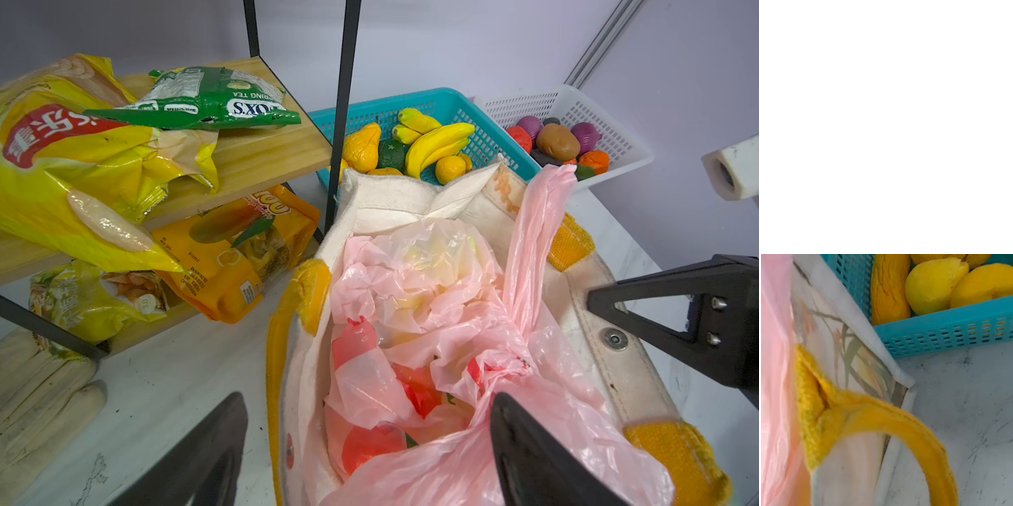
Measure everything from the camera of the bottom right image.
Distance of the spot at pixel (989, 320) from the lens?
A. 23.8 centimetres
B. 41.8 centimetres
A. 23.8 centimetres

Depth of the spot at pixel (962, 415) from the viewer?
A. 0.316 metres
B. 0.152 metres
A. 0.316 metres

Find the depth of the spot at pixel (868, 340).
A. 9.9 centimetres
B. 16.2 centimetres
B. 16.2 centimetres

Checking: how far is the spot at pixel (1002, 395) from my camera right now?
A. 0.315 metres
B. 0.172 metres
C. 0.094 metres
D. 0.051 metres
A. 0.315 metres

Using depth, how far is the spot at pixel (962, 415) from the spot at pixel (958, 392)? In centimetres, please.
2.4 centimetres

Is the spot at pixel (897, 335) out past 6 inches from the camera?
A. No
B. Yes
B. Yes

